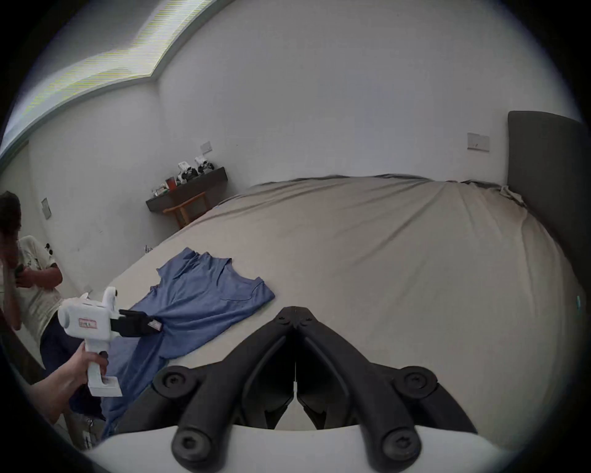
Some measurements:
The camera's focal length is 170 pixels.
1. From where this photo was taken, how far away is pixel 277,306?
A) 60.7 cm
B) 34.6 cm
B
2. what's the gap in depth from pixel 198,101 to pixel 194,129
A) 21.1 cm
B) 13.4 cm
A
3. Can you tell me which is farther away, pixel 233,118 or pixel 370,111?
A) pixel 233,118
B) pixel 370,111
A
